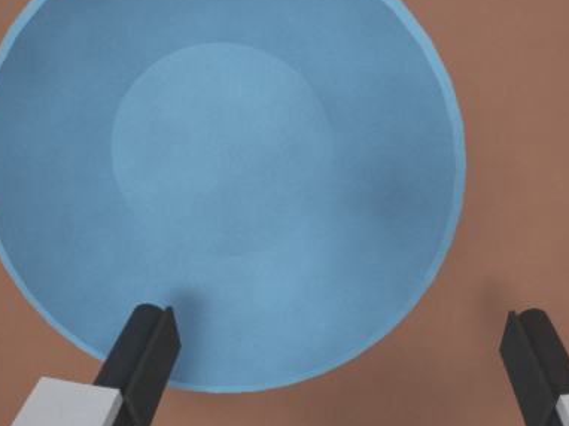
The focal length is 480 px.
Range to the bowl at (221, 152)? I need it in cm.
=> 15.4 cm or so.
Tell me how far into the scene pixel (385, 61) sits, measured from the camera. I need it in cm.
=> Around 12.3 cm.
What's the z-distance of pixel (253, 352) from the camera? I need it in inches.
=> Depth: 6.1 in.
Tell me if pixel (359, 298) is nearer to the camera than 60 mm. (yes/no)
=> No
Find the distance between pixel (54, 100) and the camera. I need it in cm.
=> About 12.9 cm from the camera.
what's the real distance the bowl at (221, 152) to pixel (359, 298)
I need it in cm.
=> roughly 6.4 cm
